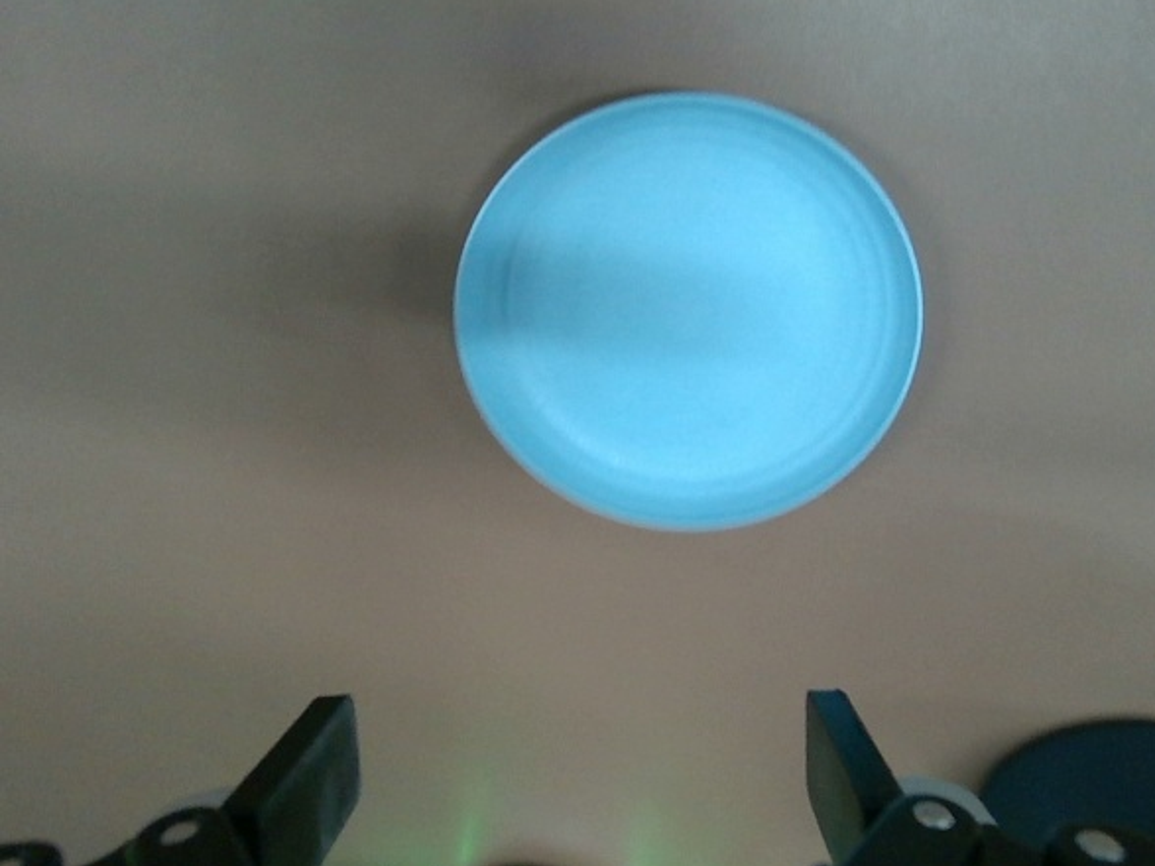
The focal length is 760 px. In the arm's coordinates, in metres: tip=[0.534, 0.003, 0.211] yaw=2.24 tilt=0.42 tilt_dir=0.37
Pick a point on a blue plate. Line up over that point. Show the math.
Blue plate: pixel (689, 294)
Where the gripper would land: (666, 326)
Offset right in the picture ~ 0.011 m
Offset up in the picture ~ 0.016 m
Picture right, in the arm's axes = (cos(yaw), sin(yaw)) = (cos(2.24), sin(2.24)) = (-0.620, 0.784)
Picture up, in the arm's axes = (-sin(yaw), cos(yaw)) = (-0.784, -0.620)
Move = offset right * picture right + offset up * picture up = 0.011 * (-0.620, 0.784) + 0.016 * (-0.784, -0.620) = (-0.019, -0.001) m
Goal = tip + move = (0.534, 0.003) + (-0.019, -0.001) = (0.515, 0.002) m
Distance to move = sqrt((-0.019)**2 + (-0.001)**2) = 0.019 m
Lined up before the move (within 0.02 m)? 0.019 < 0.02, so yes
